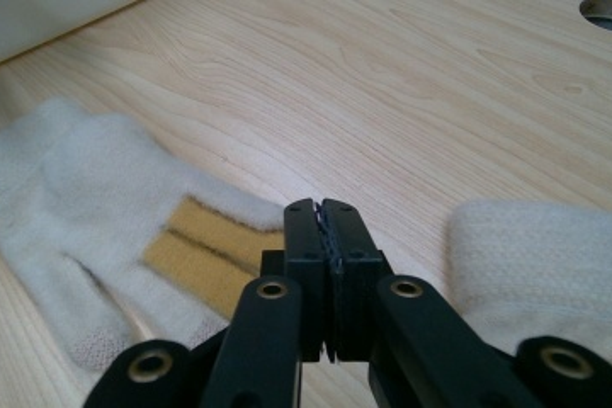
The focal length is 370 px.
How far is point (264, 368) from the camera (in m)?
0.05
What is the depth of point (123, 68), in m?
0.27
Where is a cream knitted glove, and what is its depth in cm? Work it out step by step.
Pixel: (102, 215)
Edges: (26, 285), (198, 172)
Size in the image = √((198 - 26)² + (285 - 172)²) = 206 px
Actual size ≈ 9.5 cm
Distance from the camera = focal length · actual size / size in the image = 370 · 9.5 / 206 = 17.1 cm
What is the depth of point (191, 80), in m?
0.25
